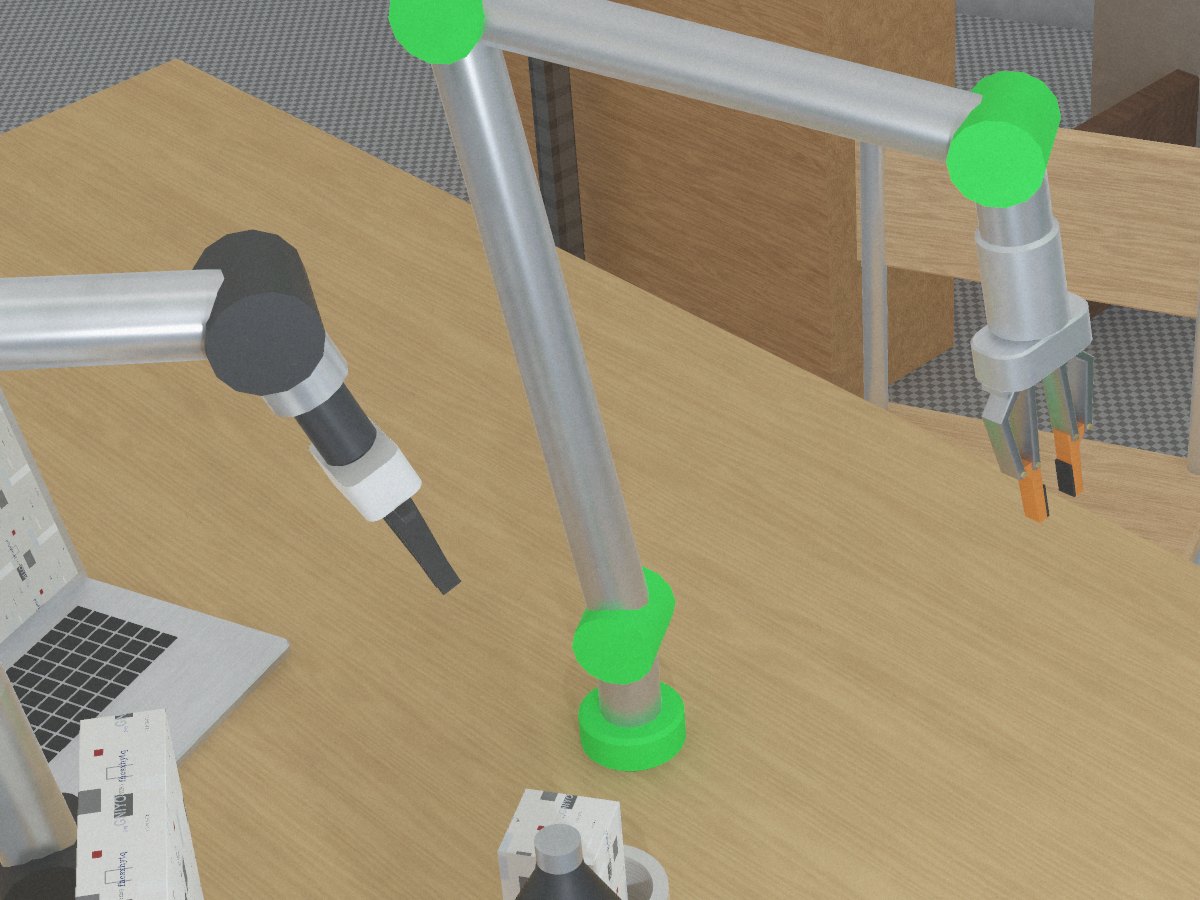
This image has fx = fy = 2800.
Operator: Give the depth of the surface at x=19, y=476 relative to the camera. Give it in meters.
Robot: 2.48
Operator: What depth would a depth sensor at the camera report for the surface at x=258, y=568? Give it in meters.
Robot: 2.56
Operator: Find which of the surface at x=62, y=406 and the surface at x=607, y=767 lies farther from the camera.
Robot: surface at x=62, y=406
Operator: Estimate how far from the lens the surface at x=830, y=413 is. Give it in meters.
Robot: 2.71
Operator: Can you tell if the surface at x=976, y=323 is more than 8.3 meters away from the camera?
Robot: No.
